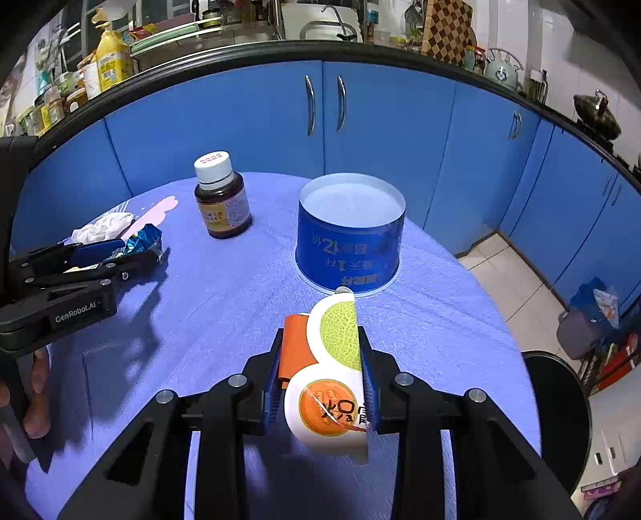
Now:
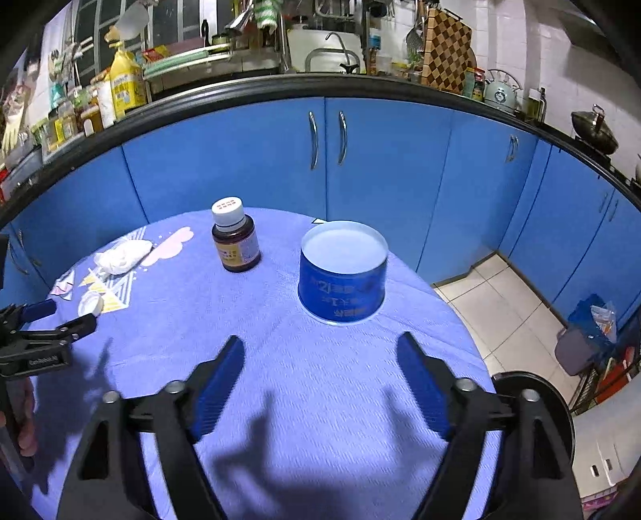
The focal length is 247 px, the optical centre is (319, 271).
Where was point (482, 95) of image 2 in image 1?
[482, 74]
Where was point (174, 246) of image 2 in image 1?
[156, 216]
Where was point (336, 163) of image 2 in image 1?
[334, 130]
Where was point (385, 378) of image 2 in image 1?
[406, 361]
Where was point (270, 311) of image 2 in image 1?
[263, 281]
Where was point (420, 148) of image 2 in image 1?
[423, 118]
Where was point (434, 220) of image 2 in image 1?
[436, 194]
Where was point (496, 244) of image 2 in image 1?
[497, 223]
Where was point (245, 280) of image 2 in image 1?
[233, 247]
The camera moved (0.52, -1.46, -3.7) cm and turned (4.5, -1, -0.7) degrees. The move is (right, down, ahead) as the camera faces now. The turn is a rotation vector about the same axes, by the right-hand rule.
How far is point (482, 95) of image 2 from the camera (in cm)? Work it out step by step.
In image 1: (482, 74)
Lens distortion: too large to triangulate
Depth ≈ 86.9 cm
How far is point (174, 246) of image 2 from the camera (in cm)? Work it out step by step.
In image 1: (156, 216)
Lens distortion: too large to triangulate
Depth ≈ 28.2 cm
